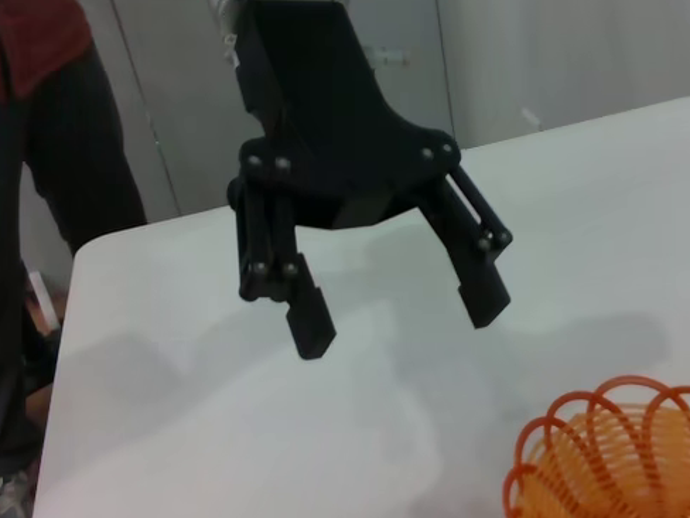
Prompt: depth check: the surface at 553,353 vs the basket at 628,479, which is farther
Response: The surface at 553,353.

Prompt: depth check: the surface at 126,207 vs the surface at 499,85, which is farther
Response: The surface at 499,85.

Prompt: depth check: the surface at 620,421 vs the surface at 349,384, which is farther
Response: The surface at 349,384.

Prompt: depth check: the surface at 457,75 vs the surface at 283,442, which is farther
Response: The surface at 457,75.

